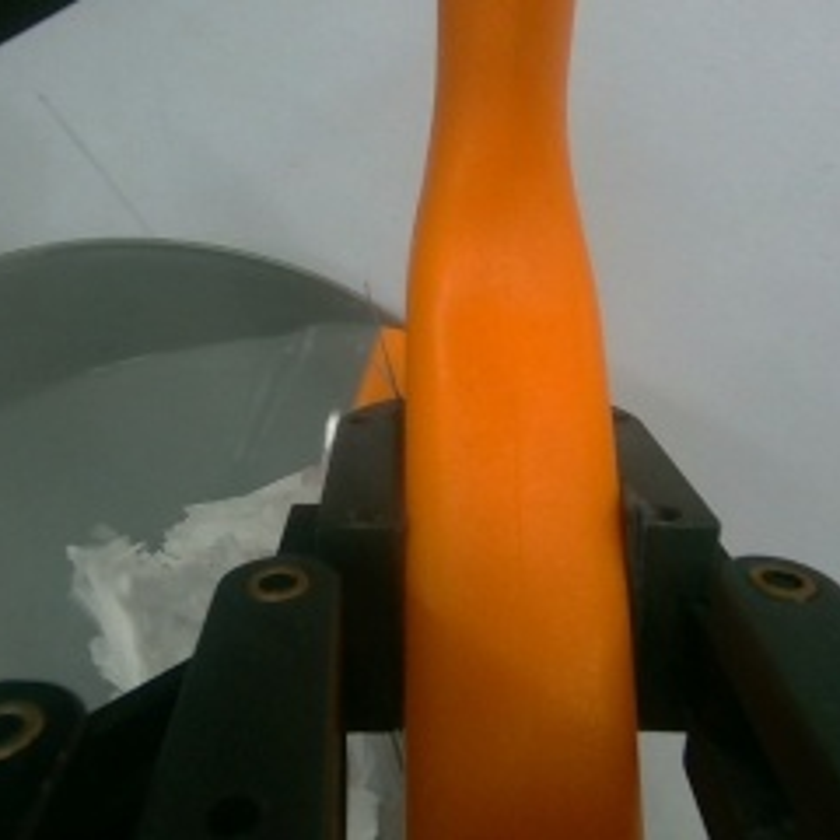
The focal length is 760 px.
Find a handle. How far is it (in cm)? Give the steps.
Position in the image: (505, 351)
Edge pixels: (408, 422), (611, 418)
Apparent span = sqrt((611 - 408)^2 + (422 - 418)^2) = 203 px
Physical span: about 2.3 cm
Depth = focal length * physical span / apparent span = 760 * 2.3 / 203 = 8.6 cm
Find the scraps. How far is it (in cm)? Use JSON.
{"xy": [166, 572], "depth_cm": 17.8}
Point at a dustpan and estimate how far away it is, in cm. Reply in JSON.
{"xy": [29, 460], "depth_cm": 19.5}
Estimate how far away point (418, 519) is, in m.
0.083
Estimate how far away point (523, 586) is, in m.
0.077
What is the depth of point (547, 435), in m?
0.084
